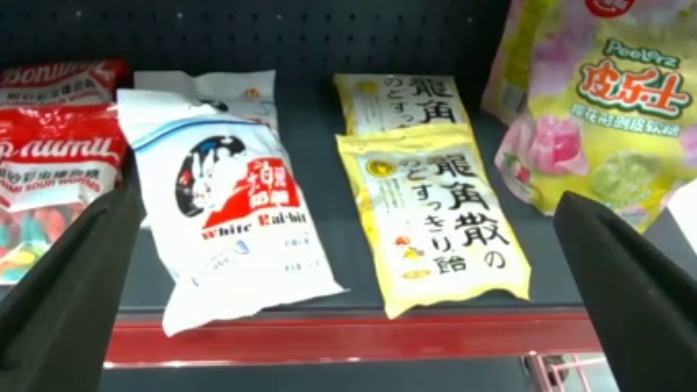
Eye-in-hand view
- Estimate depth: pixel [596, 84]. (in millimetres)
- ~436 millimetres
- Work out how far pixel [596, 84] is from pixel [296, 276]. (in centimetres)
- ~27.2 centimetres
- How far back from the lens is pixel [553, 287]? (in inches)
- ~17.9 inches
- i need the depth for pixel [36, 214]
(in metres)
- ~0.395 metres
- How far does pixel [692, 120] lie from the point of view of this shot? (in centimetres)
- ~42.3 centimetres
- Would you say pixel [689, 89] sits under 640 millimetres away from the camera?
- yes
